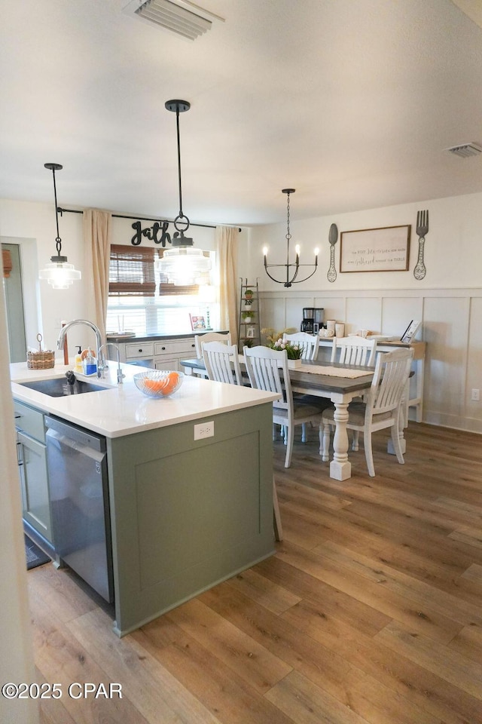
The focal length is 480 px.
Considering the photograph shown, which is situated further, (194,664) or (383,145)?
(383,145)

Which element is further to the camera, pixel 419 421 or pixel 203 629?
pixel 419 421

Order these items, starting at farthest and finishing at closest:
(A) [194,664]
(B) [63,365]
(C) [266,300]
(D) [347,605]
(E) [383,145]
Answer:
(C) [266,300] > (B) [63,365] > (E) [383,145] > (D) [347,605] > (A) [194,664]

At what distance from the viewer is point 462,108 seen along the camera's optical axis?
251 centimetres

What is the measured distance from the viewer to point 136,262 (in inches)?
240

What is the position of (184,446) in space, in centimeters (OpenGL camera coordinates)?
(-26, -39, -218)

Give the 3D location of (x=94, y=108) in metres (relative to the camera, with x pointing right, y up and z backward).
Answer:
(-0.77, 1.33, -2.50)

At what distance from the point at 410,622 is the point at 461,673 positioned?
1.01ft

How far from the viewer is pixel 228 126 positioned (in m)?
2.76

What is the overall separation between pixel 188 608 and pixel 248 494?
60 cm

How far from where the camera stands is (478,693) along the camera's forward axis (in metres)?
1.72

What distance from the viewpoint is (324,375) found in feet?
12.7

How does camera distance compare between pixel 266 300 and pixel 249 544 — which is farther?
pixel 266 300

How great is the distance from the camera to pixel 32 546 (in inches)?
111

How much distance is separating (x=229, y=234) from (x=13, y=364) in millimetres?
3977

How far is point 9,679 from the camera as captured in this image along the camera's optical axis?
2.68 feet

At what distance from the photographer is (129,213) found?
19.2 feet

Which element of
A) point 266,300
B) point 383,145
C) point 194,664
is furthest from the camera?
point 266,300

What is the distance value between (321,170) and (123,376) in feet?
7.28

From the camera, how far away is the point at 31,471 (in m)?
2.74

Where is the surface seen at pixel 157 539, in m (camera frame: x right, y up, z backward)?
(-0.37, -0.79, -2.11)

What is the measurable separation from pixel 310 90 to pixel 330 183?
199cm

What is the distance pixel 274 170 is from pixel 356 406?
2.06 meters
